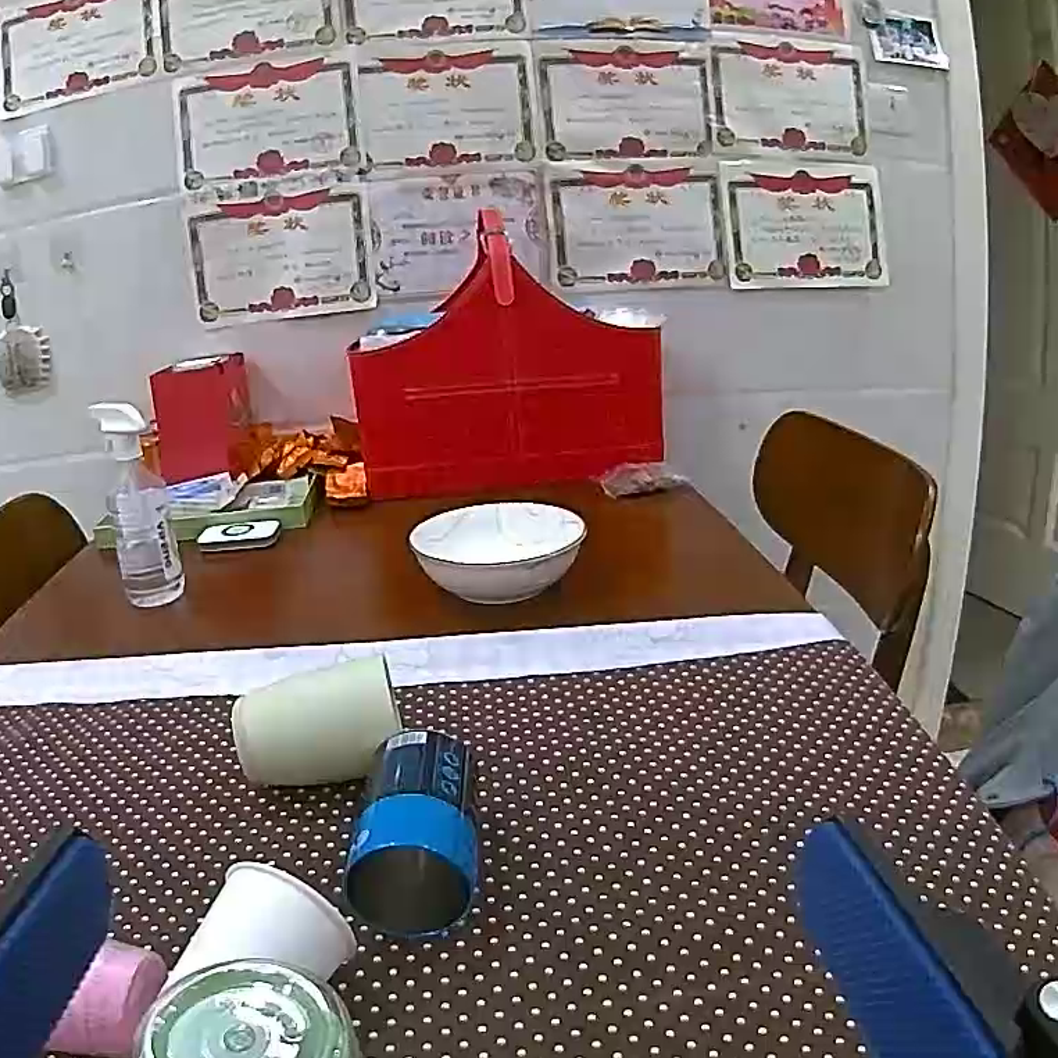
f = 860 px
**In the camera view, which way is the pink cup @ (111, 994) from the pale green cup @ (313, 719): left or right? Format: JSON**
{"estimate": "left"}

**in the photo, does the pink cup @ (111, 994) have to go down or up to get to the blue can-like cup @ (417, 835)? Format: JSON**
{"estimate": "up"}

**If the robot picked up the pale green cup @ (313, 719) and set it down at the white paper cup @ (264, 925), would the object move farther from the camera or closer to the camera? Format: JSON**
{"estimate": "closer"}

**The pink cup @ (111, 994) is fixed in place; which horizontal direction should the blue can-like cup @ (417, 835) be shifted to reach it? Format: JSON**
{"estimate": "left"}

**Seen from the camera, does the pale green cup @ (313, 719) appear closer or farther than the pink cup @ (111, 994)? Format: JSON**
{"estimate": "farther"}

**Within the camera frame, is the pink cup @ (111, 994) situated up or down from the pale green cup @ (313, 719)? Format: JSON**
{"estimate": "down"}

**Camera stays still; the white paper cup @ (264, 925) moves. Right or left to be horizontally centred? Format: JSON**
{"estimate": "right"}

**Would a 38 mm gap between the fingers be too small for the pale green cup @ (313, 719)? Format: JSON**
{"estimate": true}

